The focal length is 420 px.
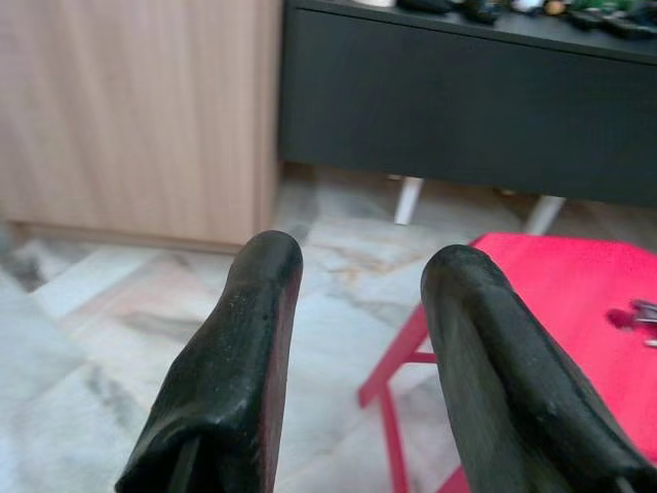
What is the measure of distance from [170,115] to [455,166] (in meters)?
0.628

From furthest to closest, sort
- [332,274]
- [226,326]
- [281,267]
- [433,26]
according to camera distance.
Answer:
1. [332,274]
2. [433,26]
3. [281,267]
4. [226,326]

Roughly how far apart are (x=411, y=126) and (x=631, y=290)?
58.4cm

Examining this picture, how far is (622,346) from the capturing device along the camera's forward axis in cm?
38.6

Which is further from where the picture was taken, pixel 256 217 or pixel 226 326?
pixel 256 217

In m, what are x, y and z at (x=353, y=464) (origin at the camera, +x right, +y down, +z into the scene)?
(0.040, 0.379, 0.709)

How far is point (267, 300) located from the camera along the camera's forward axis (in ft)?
0.234

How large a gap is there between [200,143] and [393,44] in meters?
0.422

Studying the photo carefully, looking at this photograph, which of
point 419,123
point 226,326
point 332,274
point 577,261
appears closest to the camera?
point 226,326

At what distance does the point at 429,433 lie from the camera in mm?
768

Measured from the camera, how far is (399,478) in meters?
0.581

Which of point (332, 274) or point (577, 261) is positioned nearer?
point (577, 261)

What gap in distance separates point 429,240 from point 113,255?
82.7 cm

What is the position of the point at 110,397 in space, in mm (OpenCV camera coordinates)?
(-394, 278, 743)

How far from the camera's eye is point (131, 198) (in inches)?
33.97

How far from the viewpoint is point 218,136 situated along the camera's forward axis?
765 mm

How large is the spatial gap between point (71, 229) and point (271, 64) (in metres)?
0.589

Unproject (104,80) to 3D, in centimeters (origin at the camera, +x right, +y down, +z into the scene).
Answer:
(-38.1, -27.3, 70.1)

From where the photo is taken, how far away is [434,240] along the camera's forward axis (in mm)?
1202

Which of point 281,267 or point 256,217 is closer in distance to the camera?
point 281,267

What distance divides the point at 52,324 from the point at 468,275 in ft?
3.172

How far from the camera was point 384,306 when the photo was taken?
987 millimetres

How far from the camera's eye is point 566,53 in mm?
827
